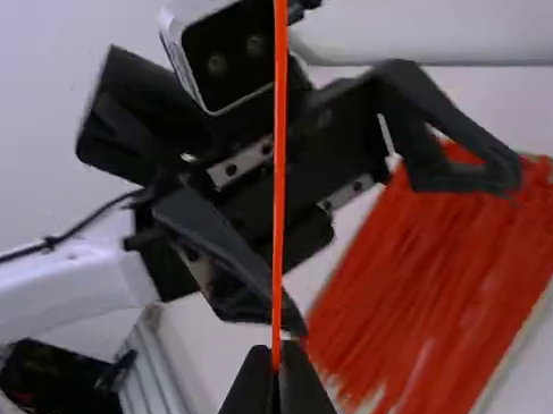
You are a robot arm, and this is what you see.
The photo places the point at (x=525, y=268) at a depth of four hundred twenty-eight millimetres.
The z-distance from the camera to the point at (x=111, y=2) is seven hundred seventy-three millimetres.
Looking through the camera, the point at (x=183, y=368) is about eight hundred one millimetres away.
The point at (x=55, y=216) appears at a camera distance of eight hundred eighteen millimetres.
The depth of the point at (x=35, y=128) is seven hundred sixty-eight millimetres.
